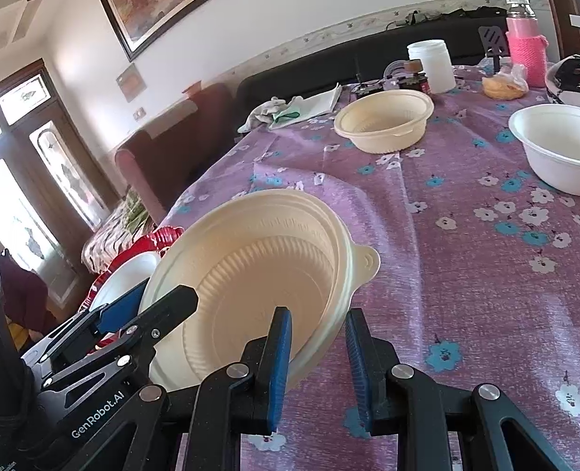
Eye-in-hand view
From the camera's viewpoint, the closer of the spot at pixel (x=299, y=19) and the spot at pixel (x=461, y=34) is the spot at pixel (x=461, y=34).
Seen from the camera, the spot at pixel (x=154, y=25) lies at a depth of 1.66 m.
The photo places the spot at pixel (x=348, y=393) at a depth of 0.16 m.
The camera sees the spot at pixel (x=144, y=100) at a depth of 2.21 m.
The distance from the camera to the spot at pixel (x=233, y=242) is 0.21 m.
